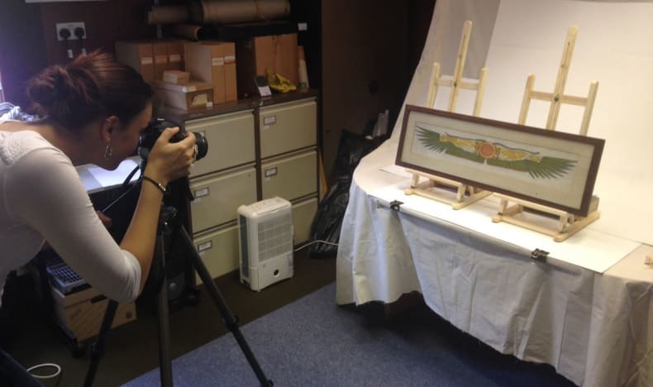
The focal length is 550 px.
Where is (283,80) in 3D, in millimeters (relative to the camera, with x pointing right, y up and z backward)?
(-238, 631, -3074)

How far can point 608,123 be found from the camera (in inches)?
85.0

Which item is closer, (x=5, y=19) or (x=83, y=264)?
(x=83, y=264)

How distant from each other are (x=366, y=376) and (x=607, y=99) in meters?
1.46

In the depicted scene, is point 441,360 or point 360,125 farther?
point 360,125

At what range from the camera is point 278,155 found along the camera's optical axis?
306cm

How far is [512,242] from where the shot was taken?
5.90ft

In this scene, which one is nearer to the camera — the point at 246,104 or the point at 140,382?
the point at 140,382

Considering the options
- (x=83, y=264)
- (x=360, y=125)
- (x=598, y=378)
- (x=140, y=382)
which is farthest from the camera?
(x=360, y=125)

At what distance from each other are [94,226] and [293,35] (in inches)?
88.7

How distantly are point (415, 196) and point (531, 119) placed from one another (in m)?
0.64

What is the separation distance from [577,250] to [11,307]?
2494 millimetres

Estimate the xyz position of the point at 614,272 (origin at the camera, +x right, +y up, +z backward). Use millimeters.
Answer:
(833, -228, -1589)

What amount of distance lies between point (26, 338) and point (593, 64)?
2.70 metres

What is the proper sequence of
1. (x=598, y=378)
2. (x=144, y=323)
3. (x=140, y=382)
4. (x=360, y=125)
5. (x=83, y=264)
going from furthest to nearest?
(x=360, y=125) → (x=144, y=323) → (x=140, y=382) → (x=598, y=378) → (x=83, y=264)

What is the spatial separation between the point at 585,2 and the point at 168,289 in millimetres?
2248

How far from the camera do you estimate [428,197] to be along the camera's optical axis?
7.14 ft

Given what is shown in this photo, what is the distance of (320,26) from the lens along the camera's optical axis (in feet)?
10.2

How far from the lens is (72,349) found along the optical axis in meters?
2.33

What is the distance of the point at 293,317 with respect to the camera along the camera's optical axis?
8.57 ft

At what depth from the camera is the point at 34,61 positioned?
8.56 ft

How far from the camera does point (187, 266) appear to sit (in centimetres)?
280

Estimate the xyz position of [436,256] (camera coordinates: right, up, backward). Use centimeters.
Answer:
(42, -24, -208)
